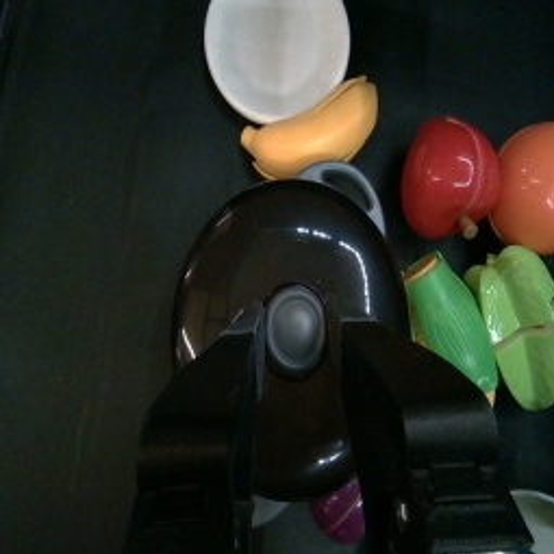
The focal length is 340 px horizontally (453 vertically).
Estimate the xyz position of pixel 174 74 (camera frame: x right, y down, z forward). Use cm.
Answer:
(-7.0, -10.4, 23.3)

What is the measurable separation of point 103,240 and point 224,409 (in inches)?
6.85

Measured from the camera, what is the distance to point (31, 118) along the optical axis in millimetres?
223

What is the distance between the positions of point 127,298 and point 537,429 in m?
0.26

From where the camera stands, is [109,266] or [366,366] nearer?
[366,366]

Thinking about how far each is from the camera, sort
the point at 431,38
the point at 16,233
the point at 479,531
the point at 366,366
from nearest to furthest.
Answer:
1. the point at 479,531
2. the point at 366,366
3. the point at 16,233
4. the point at 431,38

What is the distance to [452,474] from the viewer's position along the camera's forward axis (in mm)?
70

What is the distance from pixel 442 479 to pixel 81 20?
28.9 cm

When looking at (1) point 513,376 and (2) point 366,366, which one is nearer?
(2) point 366,366

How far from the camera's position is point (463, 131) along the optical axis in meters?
0.18

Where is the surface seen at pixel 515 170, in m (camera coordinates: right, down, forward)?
(0.134, -0.045, 0.188)

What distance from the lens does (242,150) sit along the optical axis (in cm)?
22.7

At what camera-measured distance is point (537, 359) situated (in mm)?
180

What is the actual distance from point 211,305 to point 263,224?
0.109 feet

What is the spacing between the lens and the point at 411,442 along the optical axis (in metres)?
0.07

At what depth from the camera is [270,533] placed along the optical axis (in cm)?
19.2

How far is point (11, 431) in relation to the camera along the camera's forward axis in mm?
195

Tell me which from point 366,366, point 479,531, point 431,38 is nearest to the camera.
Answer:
point 479,531

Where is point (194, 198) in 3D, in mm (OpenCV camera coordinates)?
(-53, -38, 221)

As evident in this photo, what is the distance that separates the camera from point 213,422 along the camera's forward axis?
72 mm

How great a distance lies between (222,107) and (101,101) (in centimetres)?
8.1

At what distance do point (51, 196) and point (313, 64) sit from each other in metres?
0.18

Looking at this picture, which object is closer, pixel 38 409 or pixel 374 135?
pixel 38 409
